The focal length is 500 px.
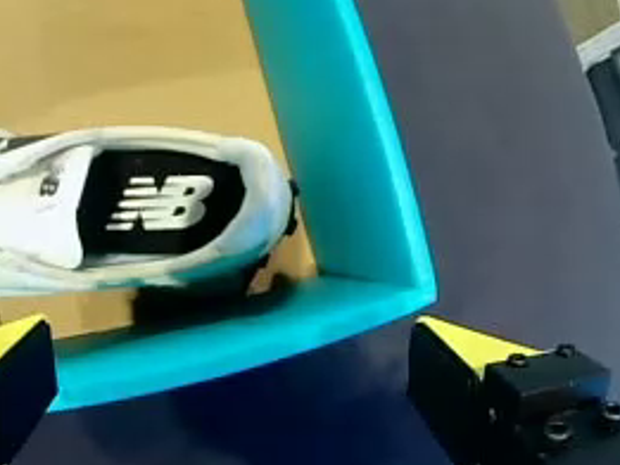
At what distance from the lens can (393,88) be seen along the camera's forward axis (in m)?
0.36

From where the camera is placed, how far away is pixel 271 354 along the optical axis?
185mm

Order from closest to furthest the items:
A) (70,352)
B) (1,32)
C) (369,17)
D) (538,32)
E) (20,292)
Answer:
(20,292), (70,352), (1,32), (369,17), (538,32)

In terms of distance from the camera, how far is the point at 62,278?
189 millimetres

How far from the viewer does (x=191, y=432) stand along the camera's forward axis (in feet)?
1.00

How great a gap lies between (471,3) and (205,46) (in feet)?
0.78

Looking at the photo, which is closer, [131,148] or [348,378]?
[131,148]

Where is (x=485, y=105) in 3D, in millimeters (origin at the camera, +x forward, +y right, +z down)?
(384, 146, -98)

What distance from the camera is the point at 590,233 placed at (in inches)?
16.11

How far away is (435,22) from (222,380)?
31.7 cm

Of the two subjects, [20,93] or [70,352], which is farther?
[20,93]

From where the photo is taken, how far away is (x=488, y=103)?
38.5cm

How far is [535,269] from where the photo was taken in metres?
0.39

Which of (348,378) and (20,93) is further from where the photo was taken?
(348,378)

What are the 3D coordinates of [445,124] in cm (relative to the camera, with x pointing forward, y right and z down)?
(37.1, 10.6, -8.0)

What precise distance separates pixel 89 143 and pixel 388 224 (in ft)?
0.45

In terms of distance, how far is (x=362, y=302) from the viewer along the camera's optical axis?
0.675 ft

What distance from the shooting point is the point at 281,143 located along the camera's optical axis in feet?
1.09

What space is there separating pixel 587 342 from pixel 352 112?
1.113ft

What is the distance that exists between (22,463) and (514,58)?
1.632 ft

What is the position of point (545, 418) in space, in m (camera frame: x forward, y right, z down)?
(0.075, 0.040, 0.033)

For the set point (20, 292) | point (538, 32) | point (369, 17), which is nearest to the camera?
point (20, 292)

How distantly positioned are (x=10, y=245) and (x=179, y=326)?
0.342ft
